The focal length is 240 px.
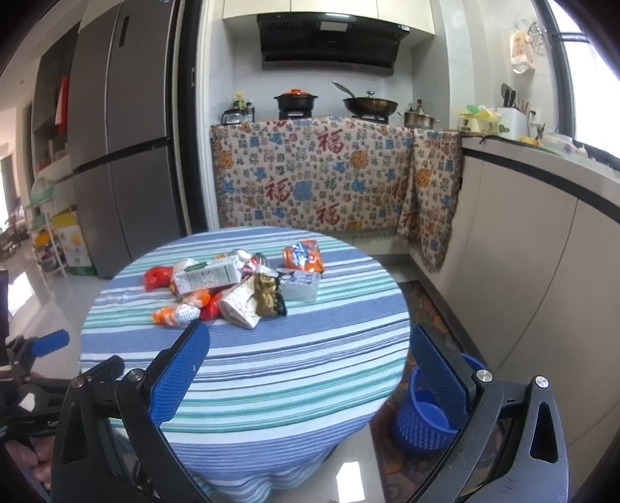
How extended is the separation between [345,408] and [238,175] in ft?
3.40

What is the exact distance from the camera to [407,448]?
19.05 inches

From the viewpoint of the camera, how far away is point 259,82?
50.18 inches

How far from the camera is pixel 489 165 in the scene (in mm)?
587

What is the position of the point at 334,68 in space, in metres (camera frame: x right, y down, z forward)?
(0.172, -1.289, 1.241)

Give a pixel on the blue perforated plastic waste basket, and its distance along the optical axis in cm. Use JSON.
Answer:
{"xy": [422, 422], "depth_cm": 44.8}

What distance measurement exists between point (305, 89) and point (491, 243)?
1.43 m

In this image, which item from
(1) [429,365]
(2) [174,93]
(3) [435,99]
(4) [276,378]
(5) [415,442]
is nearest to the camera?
(1) [429,365]

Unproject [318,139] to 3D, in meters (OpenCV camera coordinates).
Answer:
(0.041, -0.526, 0.962)

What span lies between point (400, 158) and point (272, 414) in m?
1.13

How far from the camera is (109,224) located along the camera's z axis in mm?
1056

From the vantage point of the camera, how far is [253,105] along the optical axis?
1.35 meters

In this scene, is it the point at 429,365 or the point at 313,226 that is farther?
the point at 313,226

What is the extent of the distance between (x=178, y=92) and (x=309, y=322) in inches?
43.95

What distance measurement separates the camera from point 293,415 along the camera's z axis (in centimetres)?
23.5

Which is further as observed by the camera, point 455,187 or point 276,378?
point 455,187

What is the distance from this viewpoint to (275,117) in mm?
1405

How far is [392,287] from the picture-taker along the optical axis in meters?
0.46
